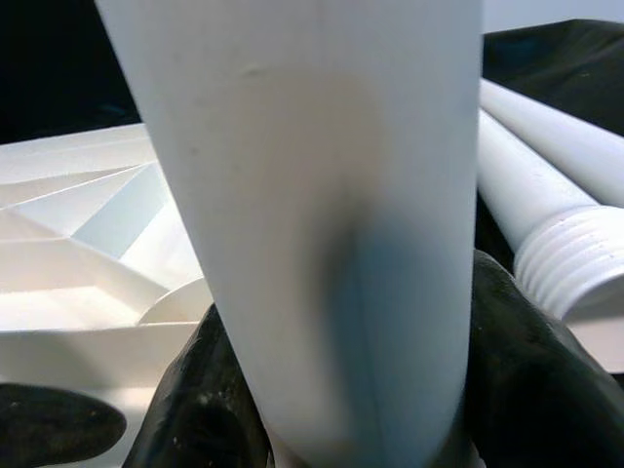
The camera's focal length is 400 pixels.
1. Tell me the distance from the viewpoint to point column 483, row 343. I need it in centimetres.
The depth is 5.8 cm.
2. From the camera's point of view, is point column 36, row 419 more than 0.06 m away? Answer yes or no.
Yes.
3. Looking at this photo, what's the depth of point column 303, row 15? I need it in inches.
I'd say 1.6 in.
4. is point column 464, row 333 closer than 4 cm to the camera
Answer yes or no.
No.
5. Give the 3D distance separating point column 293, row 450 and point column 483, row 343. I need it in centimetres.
It comes to 3.3 cm.
